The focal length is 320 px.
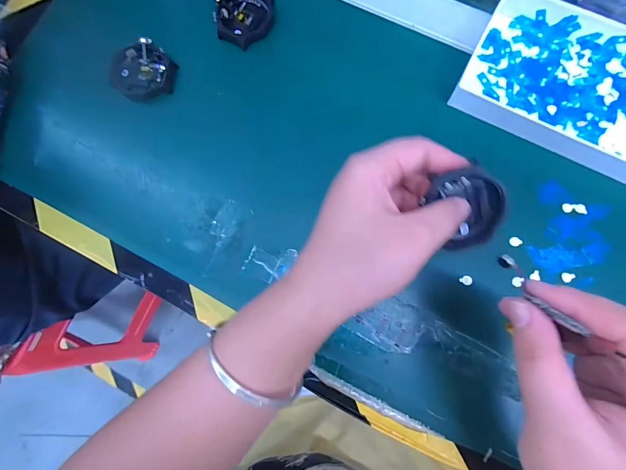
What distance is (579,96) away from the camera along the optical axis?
26.1 centimetres

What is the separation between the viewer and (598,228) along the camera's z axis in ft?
0.812

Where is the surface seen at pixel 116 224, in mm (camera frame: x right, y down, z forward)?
(-173, -9, 284)

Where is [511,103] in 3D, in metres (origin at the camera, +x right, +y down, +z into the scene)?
(0.163, -0.108, 0.264)

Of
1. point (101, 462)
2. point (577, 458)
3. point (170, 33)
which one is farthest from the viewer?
point (170, 33)

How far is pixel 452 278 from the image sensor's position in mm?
247

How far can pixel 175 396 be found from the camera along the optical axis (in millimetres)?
179

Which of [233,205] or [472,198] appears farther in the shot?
[233,205]

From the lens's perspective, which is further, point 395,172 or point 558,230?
point 558,230

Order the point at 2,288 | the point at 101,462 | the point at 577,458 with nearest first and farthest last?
the point at 577,458, the point at 101,462, the point at 2,288

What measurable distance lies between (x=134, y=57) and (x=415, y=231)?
0.285 metres

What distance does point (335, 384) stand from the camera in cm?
23.5

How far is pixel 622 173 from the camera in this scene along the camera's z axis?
9.35 inches

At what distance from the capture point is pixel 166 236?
0.263 m

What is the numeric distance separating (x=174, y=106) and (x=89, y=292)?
0.345 metres

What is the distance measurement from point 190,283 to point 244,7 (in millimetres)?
248

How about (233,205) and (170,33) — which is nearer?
(233,205)

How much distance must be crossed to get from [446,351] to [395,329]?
1.57 inches

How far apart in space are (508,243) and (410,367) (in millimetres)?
123

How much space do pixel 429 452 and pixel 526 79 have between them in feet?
0.989

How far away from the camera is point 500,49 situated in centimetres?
27.3

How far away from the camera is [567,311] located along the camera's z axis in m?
0.143

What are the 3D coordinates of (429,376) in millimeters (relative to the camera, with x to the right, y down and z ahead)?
(86, 104, 236)
